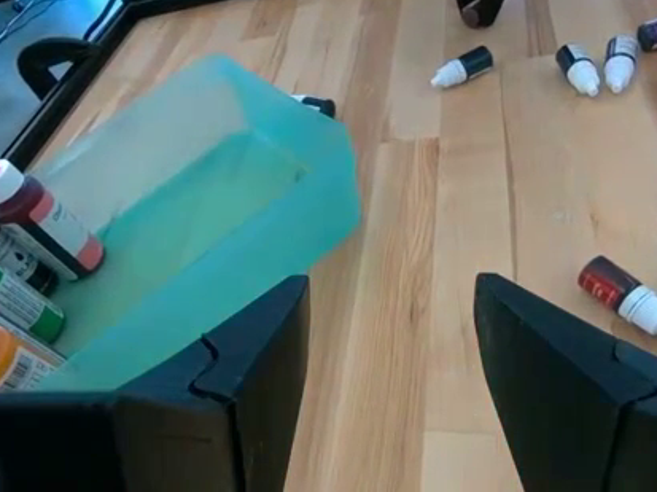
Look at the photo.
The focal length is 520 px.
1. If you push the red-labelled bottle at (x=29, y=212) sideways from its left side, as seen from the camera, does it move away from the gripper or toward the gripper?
toward the gripper
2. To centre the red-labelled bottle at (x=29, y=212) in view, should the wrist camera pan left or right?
left
